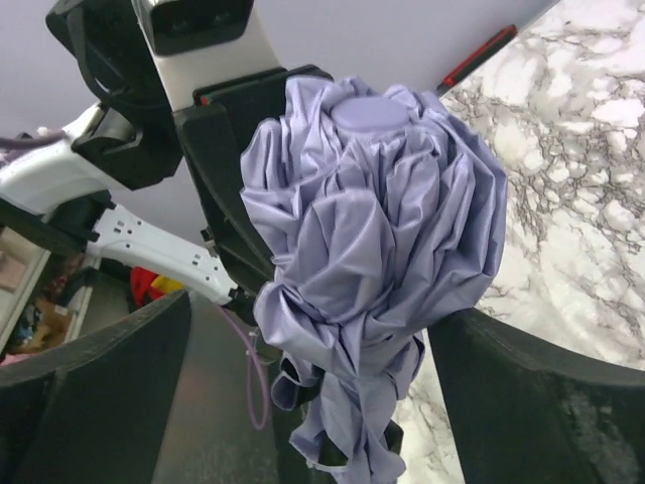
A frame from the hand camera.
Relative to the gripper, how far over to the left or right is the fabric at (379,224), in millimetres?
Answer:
right: 19mm
